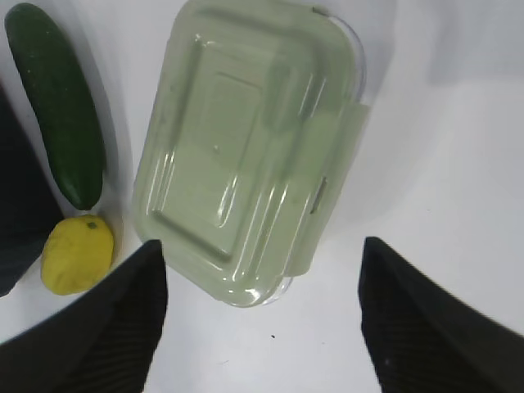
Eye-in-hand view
Prompt: how much do we translate the arm in the plane at right angles to the fingers to target the cucumber @ [55, 85]
Use millimetres. Roughly is fine. Digits only. Use signs: + is left and up.
Response: +144, +16

Prompt: From the jaws, how far left or right is the lemon @ [77, 257] in millimetres? Roughly is fine. Digits only. Use signs: + is left.
Response: +127

Prompt: How deep is the cucumber @ [55, 85] relative to the fingertips, in the gripper's pointing direction in millimetres? Roughly is fine. Digits only.
Response: 199

Prompt: Would the gripper still be short of the lemon @ [77, 257] after advancing 90 mm in the direction it points?
Response: yes

